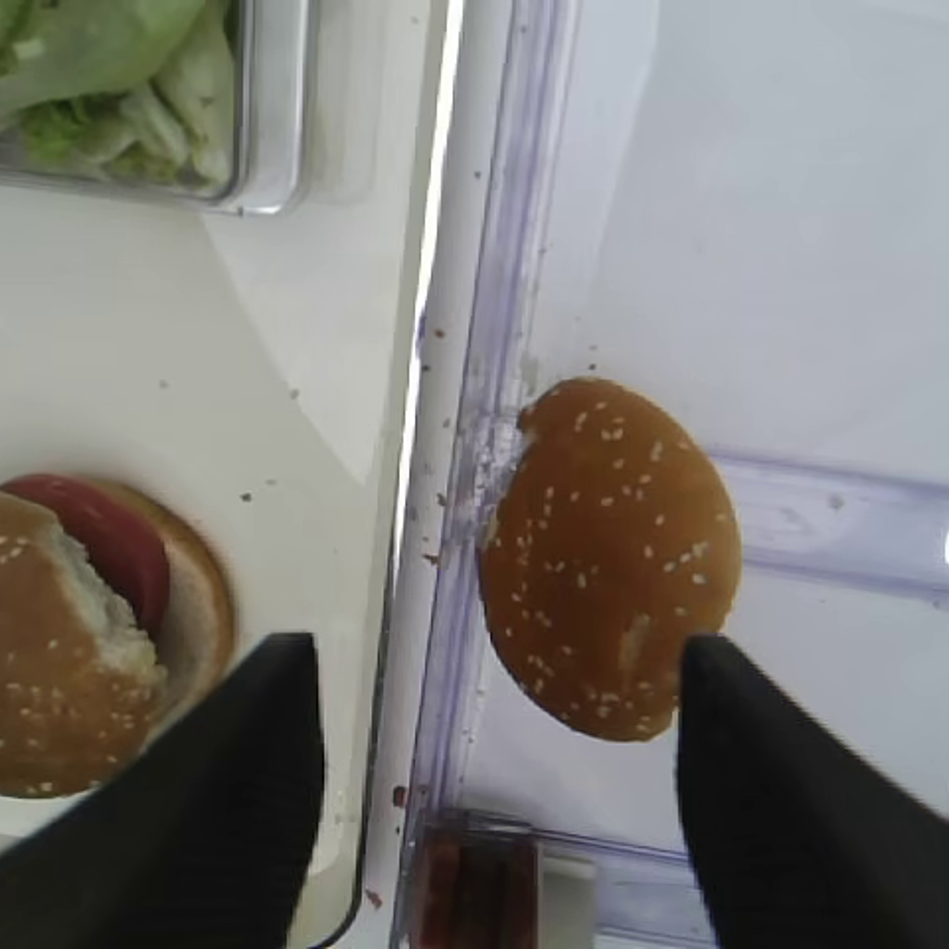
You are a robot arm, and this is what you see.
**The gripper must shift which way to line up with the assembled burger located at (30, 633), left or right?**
left

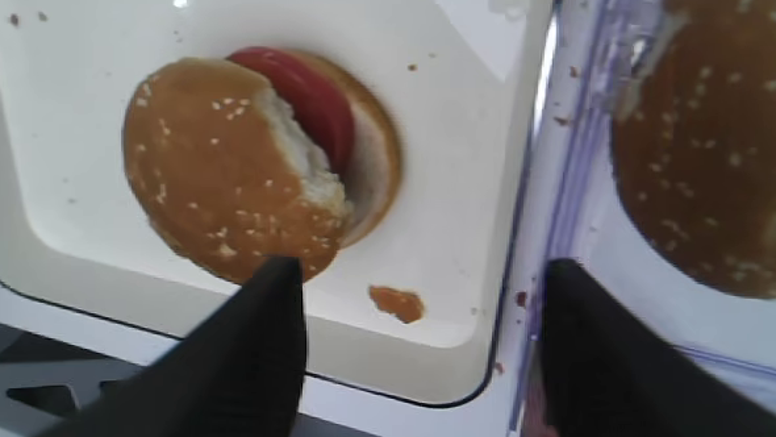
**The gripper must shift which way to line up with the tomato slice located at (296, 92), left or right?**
left

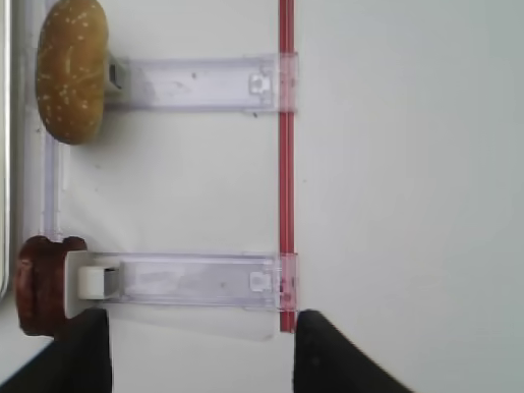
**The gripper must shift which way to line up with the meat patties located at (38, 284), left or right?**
left

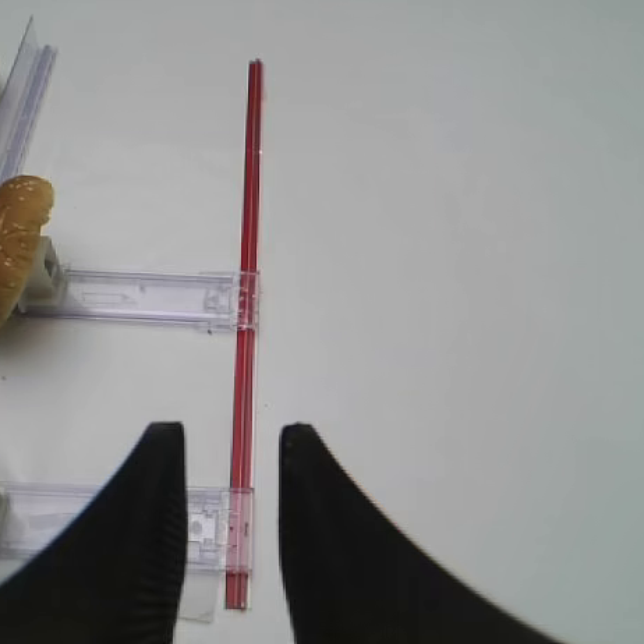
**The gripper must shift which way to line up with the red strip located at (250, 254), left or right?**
right

